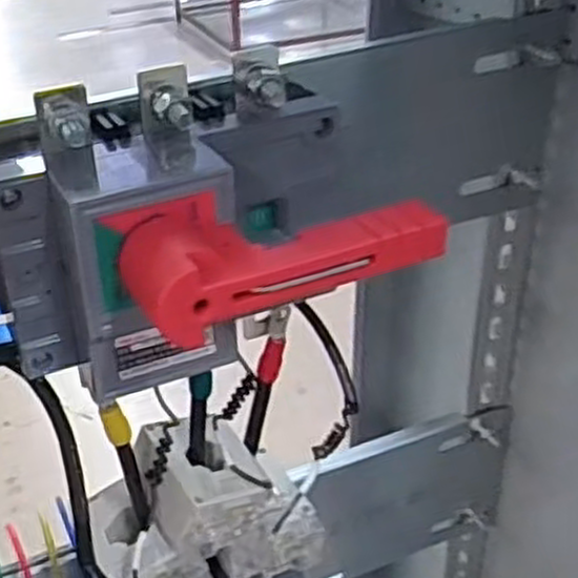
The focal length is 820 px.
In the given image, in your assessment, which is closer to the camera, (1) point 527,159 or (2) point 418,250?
(2) point 418,250

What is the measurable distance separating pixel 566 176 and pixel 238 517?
31.4 cm

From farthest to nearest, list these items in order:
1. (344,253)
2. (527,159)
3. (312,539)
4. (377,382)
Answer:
1. (377,382)
2. (527,159)
3. (312,539)
4. (344,253)

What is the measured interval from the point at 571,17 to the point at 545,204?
0.13 meters

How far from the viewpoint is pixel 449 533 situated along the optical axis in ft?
2.42

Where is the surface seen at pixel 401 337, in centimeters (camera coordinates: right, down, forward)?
(10.2, 4.5, 80.6)

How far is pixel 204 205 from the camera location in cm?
36.2

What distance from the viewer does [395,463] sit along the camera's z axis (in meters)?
0.67

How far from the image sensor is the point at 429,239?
1.206 ft

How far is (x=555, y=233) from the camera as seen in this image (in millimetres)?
607

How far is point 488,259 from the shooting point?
1.983 feet

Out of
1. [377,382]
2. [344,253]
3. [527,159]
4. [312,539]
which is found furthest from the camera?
[377,382]

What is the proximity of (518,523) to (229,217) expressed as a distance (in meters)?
0.47

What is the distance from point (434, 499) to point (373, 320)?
182 millimetres

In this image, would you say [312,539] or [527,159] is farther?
[527,159]

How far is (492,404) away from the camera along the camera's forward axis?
683 millimetres

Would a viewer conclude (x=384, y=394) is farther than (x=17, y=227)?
Yes

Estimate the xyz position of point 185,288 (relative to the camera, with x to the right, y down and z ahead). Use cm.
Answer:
(-4.1, 0.0, 31.9)

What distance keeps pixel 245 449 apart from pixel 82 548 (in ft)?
0.39

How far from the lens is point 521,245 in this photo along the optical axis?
613mm

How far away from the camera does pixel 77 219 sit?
0.34 metres

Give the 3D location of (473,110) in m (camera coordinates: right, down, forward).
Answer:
(0.125, -0.125, 0.595)

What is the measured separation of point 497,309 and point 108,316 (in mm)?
350
